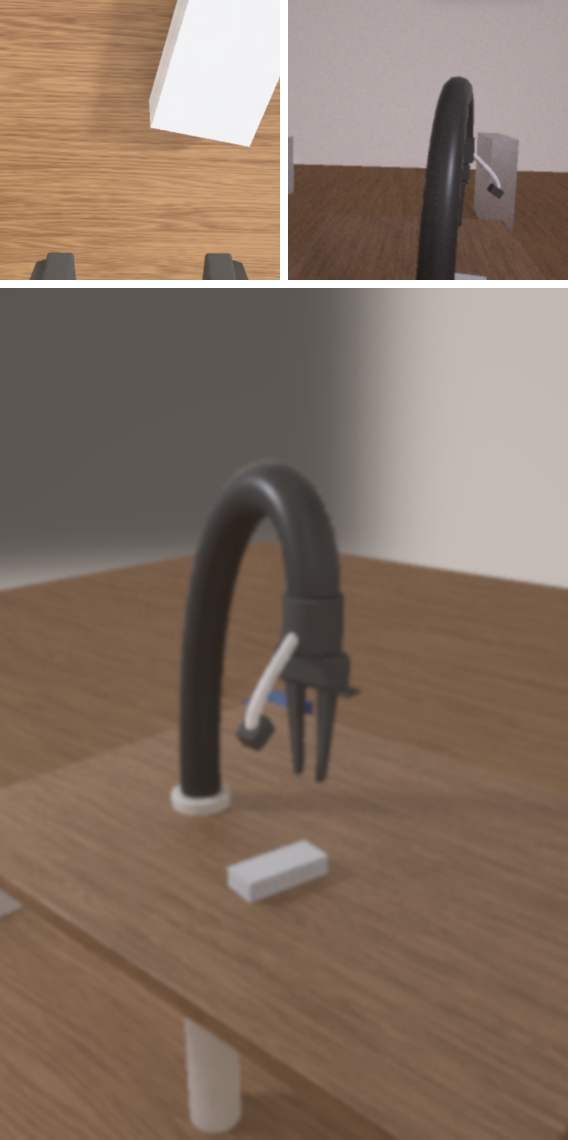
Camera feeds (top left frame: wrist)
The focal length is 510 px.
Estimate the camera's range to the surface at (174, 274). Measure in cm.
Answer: 34.9 centimetres
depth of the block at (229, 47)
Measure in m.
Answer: 0.225 metres
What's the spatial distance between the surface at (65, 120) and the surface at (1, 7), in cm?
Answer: 6.9 centimetres
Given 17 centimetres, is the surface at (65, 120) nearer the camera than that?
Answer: No
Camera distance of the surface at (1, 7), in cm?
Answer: 24.2 centimetres
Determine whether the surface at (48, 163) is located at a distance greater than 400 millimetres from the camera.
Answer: No
